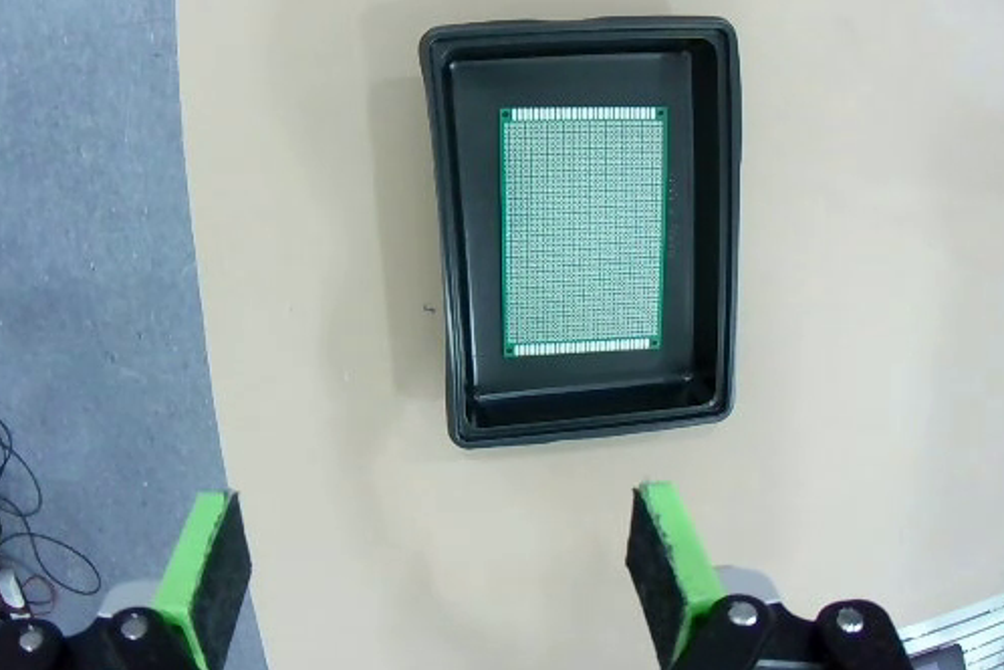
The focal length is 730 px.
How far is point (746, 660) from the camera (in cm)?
8.5
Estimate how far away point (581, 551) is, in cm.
38.7
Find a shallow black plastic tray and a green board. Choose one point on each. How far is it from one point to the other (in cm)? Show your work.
Shallow black plastic tray: pixel (676, 63), depth ≈ 31.5 cm
Green board: pixel (583, 168), depth ≈ 33.0 cm
Offset across the image ≈ 6.5 cm
Depth offset = 33.0 − 31.5 = 1.5 cm
Total distance = √(offset across the image² + depth offset²) = √(6.5² + 1.5²) = 6.7 cm
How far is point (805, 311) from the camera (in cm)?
35.2
